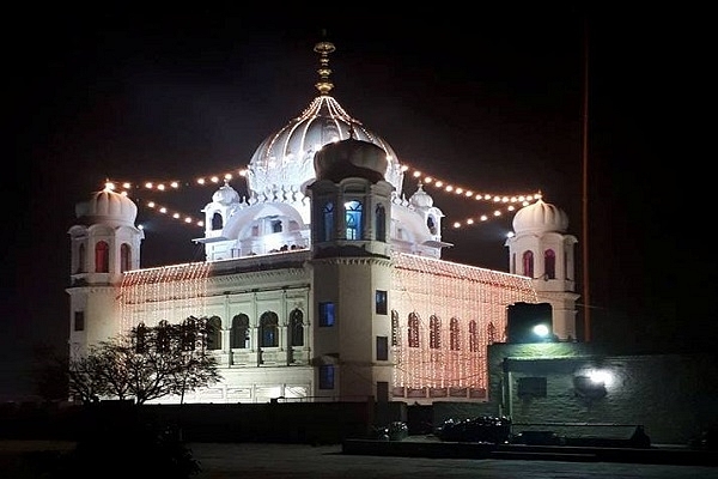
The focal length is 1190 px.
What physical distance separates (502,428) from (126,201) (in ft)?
96.3

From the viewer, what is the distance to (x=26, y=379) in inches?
2283

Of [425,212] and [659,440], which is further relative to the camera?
[425,212]

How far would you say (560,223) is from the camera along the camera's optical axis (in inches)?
2264

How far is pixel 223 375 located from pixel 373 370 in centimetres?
719

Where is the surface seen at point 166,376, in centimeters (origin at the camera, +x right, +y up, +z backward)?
(-743, -530, -4600)

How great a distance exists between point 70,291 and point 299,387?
1395 cm

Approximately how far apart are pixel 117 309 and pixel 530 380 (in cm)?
2425

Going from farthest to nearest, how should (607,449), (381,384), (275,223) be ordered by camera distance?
(275,223)
(381,384)
(607,449)

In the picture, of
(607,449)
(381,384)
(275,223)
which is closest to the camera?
(607,449)

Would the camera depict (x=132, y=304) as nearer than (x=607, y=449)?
No

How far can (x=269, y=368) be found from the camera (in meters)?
47.6

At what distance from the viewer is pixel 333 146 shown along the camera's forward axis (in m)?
47.8

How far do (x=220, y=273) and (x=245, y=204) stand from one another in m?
6.86

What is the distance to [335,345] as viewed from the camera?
45000 mm

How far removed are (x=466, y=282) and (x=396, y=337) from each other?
5.70m

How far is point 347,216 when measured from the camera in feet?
154

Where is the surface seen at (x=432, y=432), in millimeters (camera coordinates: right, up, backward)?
(2336, -6135, -37750)

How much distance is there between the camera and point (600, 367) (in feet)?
111

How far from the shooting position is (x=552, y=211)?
57.5m

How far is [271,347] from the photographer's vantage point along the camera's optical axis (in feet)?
158

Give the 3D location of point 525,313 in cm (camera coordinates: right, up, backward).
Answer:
(516, -228, -3678)

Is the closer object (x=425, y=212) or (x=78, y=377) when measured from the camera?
(x=78, y=377)
